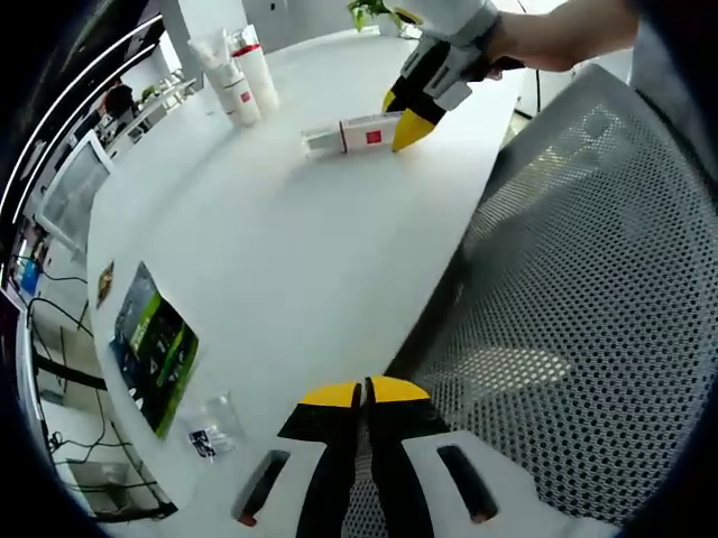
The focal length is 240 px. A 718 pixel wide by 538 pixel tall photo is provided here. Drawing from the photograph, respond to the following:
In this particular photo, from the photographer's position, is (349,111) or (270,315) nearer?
(270,315)

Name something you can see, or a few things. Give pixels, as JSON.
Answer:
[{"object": "green leaflet", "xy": [150, 349]}, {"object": "mesh chair", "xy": [582, 291]}]

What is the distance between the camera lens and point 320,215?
18.5 cm

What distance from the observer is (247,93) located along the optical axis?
0.788 ft

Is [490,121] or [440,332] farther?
[490,121]

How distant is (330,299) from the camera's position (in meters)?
0.15

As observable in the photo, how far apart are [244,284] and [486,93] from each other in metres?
0.46

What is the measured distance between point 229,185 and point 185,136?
334 millimetres

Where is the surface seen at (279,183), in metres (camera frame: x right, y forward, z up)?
(-0.081, 0.210, 0.083)

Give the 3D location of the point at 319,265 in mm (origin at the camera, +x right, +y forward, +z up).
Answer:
(-31, 165, 3)

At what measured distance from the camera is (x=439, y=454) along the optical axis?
52 mm

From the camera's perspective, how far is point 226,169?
0.24 metres

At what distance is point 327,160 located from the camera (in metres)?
0.22

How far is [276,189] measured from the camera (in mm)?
206

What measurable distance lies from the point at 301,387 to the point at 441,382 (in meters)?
0.09

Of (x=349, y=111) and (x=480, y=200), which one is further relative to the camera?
(x=349, y=111)

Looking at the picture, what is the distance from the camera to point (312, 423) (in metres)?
0.07

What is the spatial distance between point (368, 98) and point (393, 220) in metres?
0.24
